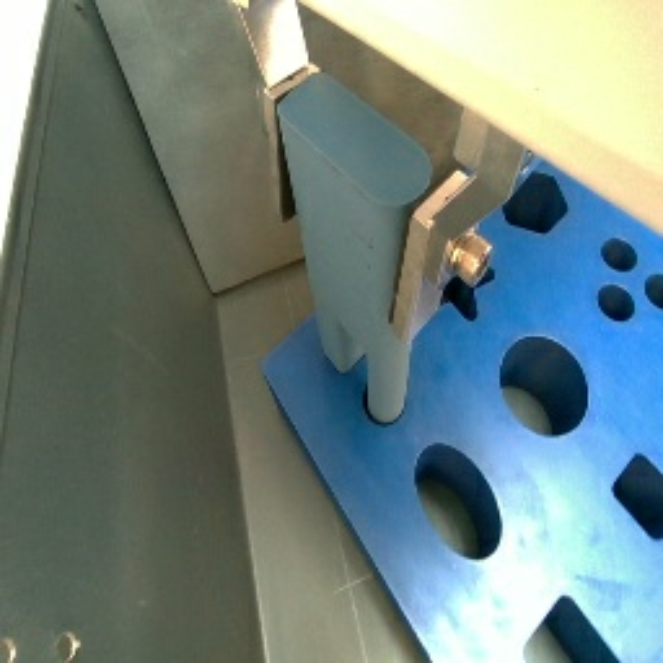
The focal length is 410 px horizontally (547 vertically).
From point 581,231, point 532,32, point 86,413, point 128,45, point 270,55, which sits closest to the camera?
point 532,32

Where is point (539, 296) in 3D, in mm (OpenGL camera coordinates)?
(122, 16, -227)

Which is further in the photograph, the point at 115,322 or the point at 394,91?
the point at 394,91

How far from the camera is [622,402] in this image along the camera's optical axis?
0.657 ft

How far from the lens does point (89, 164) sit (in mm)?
218

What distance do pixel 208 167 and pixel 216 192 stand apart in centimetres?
1.4

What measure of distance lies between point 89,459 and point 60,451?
0.50 inches

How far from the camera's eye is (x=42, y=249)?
0.561ft

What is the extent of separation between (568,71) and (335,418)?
0.171 meters

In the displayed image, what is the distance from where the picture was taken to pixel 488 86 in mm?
70

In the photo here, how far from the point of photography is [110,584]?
152 mm

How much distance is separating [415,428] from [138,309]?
157 millimetres

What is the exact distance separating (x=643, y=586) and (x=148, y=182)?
31.4 cm

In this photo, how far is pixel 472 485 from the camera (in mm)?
210

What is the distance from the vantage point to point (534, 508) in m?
0.186

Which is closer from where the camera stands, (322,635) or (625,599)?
(625,599)

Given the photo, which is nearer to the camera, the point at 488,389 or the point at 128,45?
the point at 488,389

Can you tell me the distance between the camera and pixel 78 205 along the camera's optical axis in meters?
0.200

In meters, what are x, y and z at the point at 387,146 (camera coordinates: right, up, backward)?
(0.018, 0.040, -0.116)

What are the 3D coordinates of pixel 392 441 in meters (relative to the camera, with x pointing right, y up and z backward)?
(0.035, -0.042, -0.209)

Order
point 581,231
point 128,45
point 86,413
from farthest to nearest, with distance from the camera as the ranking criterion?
point 128,45, point 581,231, point 86,413

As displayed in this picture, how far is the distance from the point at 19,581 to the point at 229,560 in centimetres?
11.5

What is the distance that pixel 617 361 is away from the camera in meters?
0.209
